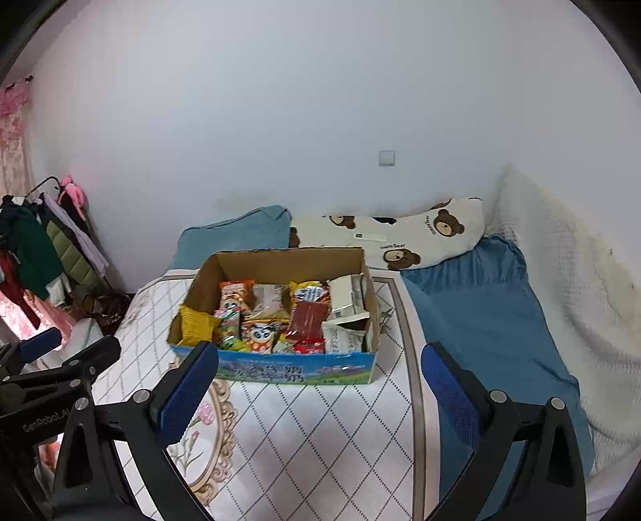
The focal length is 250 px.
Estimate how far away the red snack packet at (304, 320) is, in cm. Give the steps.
Actual size: about 5.7 cm
Edges: (291, 318), (321, 324)
Apparent size = sqrt((321 - 291)^2 + (324 - 318)^2) = 31 px
Depth = focal length * actual size / apparent size = 250 * 5.7 / 31 = 46.0 cm
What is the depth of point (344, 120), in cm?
100.6
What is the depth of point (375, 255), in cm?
114.4
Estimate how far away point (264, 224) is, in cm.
127.3
